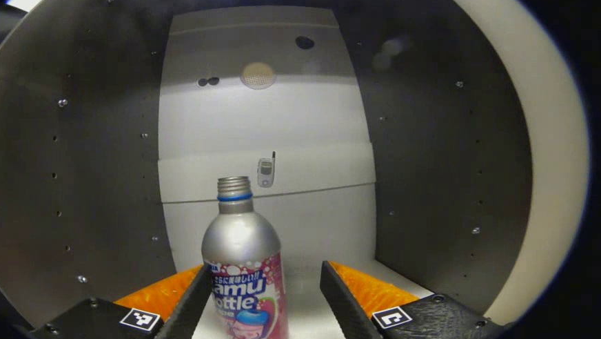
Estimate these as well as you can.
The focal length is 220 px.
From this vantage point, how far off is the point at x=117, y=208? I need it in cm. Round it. Roughly 17 cm.
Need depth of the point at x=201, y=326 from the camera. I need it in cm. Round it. Roughly 18 cm.
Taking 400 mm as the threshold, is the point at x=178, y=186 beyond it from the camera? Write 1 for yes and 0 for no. 0
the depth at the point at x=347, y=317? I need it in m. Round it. Roughly 0.09 m.
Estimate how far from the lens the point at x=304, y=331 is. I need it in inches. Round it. Roughly 7 in.
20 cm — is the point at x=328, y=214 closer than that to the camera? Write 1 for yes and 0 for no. 0
